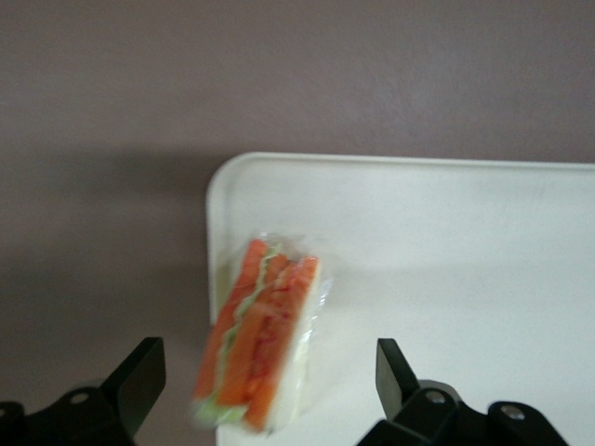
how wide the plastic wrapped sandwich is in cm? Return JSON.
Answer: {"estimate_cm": 5.6}
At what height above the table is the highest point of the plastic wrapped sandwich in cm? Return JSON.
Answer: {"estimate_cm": 11.1}
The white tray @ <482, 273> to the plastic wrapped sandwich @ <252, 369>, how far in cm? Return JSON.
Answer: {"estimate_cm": 18.8}
